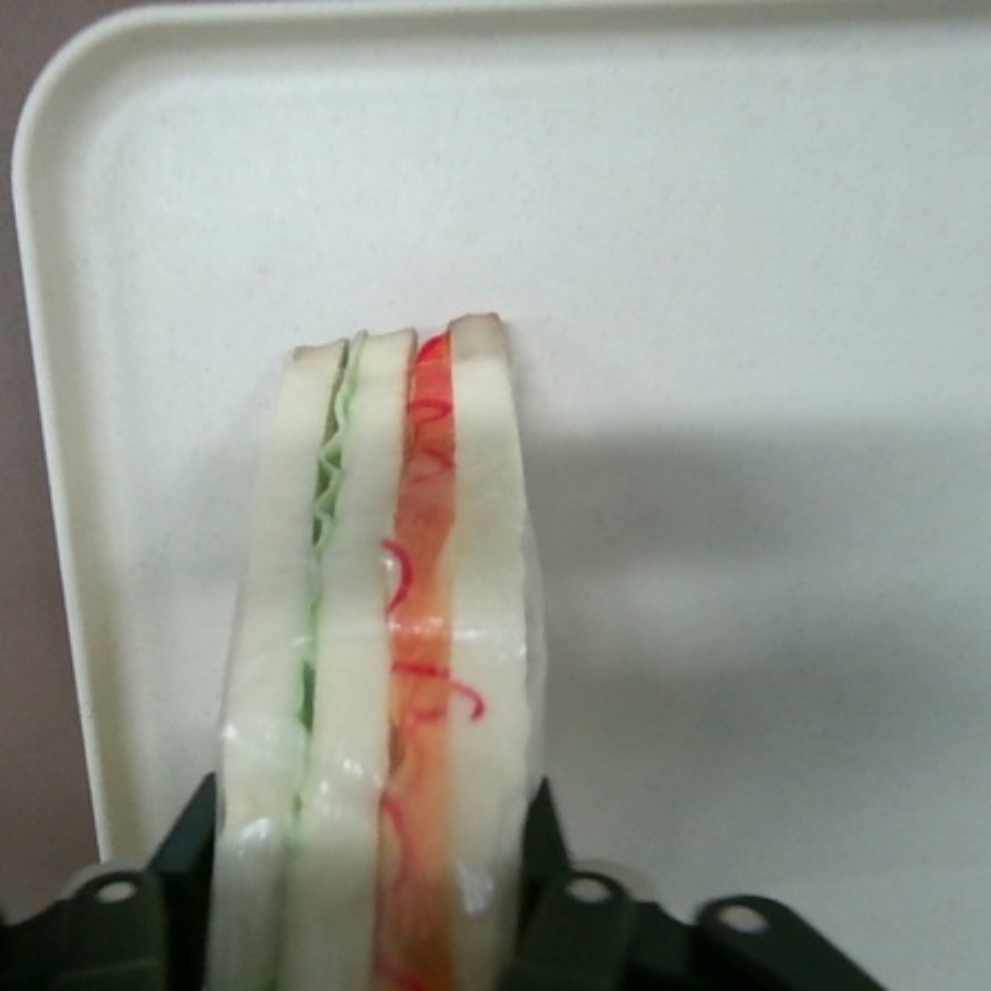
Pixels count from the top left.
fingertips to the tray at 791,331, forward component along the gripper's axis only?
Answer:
About 3.7 cm.
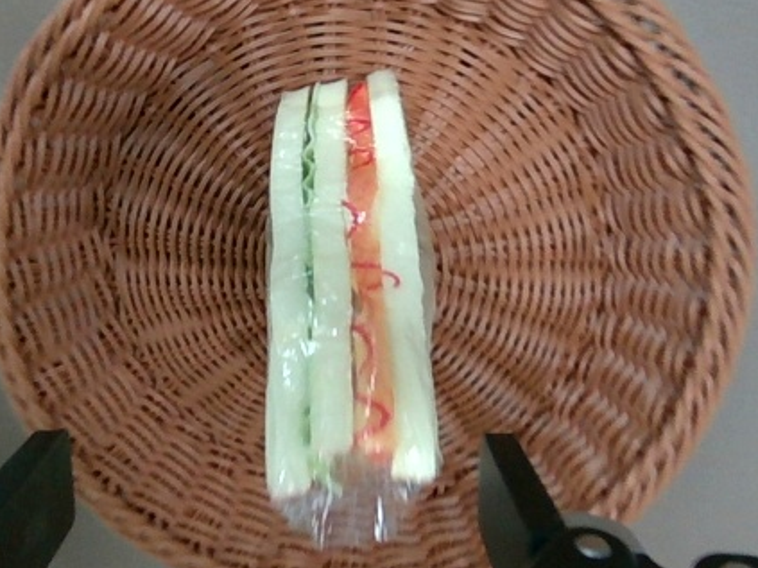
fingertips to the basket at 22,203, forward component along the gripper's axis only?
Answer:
About 11.8 cm.
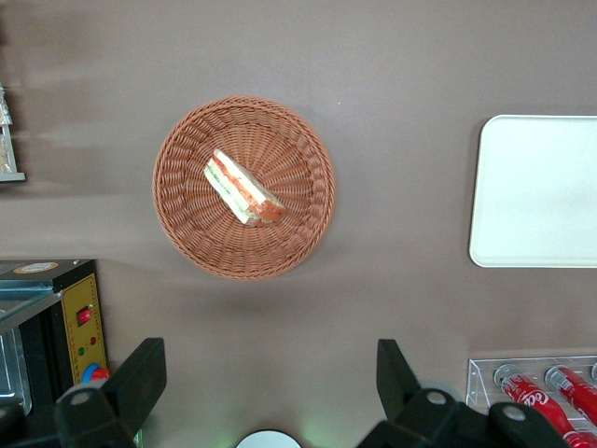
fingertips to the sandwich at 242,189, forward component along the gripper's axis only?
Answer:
About 37.6 cm.
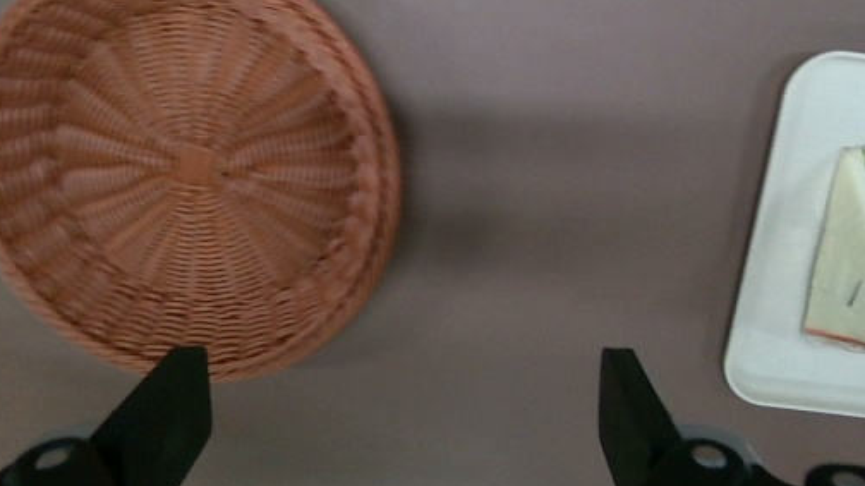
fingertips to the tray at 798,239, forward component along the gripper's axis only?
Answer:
About 30.6 cm.
